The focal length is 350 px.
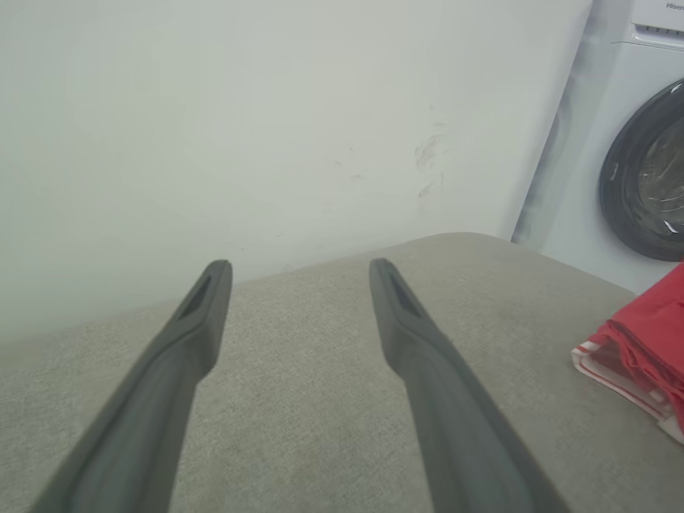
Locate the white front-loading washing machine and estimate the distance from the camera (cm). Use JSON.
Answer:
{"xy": [678, 143], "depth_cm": 90.7}

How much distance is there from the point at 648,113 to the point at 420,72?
62.2 cm

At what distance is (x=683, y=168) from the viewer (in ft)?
3.053

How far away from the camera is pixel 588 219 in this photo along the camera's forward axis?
100.9 centimetres

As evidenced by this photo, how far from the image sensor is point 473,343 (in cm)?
33.1

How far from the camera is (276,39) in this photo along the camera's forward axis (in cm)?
46.2

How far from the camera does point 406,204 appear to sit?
0.763 metres

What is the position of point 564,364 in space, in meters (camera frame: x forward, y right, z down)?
(0.322, 0.194, 0.094)

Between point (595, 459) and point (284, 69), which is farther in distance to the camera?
point (284, 69)

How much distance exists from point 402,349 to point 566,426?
251 millimetres

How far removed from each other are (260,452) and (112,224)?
0.358 m

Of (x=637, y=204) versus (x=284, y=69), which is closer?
(x=284, y=69)

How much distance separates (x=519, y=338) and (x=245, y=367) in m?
0.255

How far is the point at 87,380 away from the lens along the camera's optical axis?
0.241 metres

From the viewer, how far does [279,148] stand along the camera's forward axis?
1.732 ft

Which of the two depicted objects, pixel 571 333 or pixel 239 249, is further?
pixel 239 249

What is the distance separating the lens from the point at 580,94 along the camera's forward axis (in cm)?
91.0

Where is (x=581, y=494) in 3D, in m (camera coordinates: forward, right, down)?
(0.216, 0.142, 0.141)
